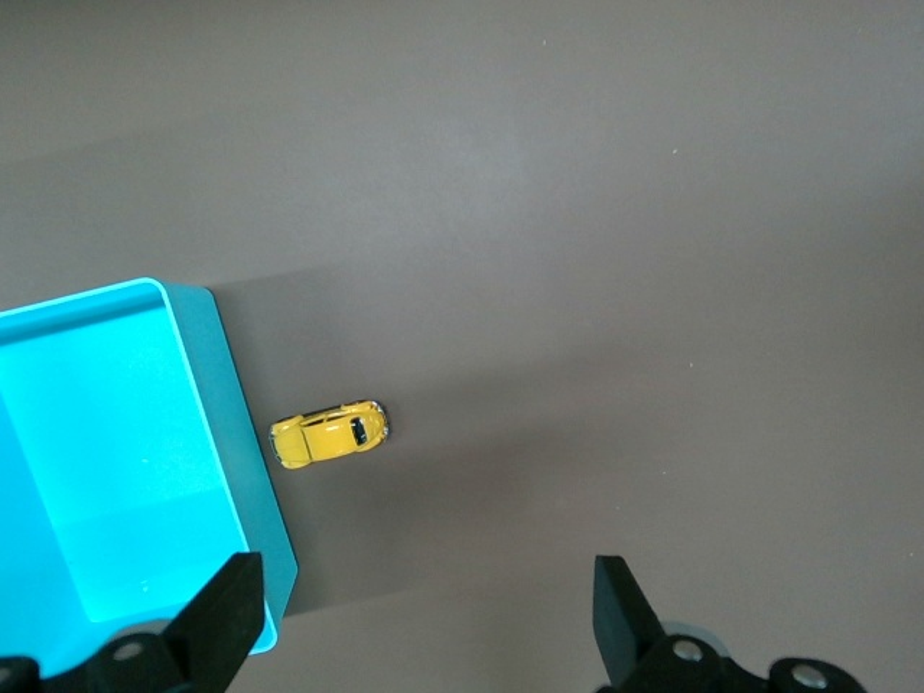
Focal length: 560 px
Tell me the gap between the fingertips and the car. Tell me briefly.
The separation between the fingertips and the car measures 37.5 cm.

